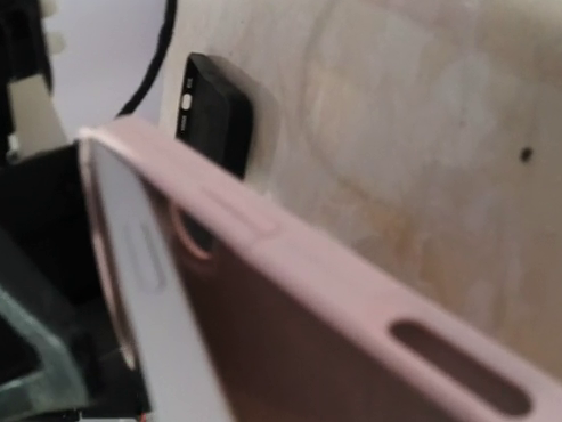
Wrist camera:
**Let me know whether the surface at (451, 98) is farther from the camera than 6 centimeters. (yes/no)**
yes

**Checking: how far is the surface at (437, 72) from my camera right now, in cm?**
14.1 centimeters

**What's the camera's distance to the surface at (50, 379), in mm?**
110 millimeters

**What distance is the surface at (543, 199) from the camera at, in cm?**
10.5 centimeters

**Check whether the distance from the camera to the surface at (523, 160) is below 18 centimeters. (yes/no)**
yes

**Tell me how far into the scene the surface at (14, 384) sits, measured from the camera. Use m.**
0.129 meters

